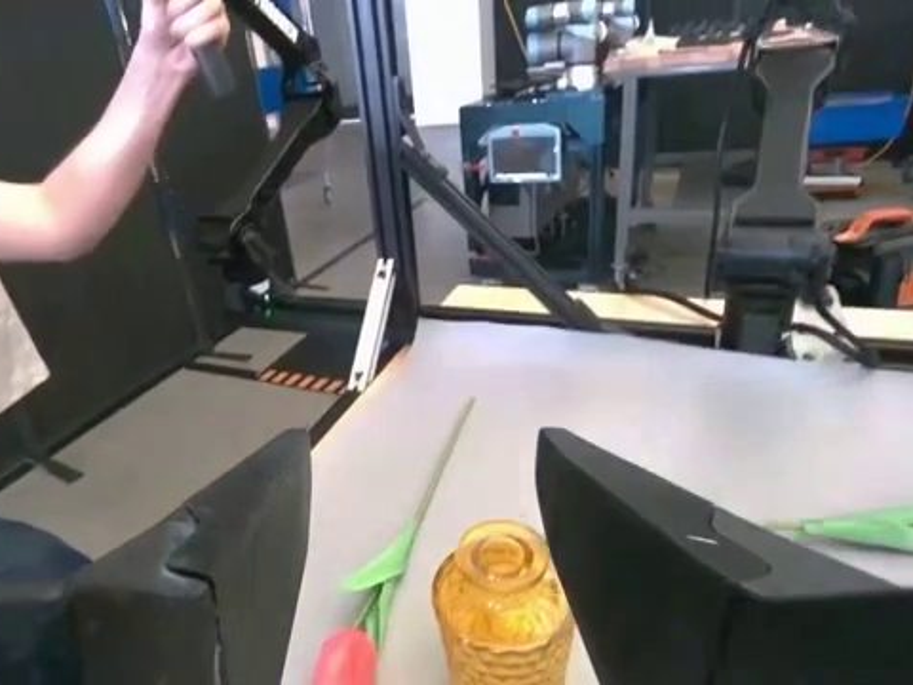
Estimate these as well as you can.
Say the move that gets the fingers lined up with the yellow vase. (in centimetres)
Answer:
5.1 right and 15.9 down
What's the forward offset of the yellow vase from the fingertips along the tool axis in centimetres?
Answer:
13.5
